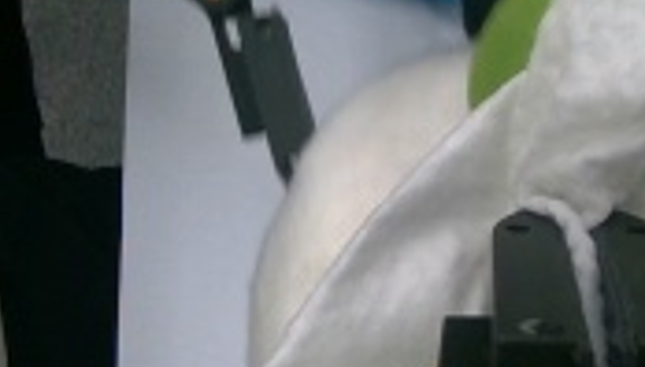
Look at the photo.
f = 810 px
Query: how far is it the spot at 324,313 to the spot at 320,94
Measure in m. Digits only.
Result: 0.305
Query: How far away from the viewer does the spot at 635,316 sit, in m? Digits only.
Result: 0.073
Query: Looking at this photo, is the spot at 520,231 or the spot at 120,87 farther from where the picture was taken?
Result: spot at 120,87
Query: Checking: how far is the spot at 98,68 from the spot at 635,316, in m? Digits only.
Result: 1.377
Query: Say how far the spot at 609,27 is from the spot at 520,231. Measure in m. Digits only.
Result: 0.027
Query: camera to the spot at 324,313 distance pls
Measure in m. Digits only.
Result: 0.111
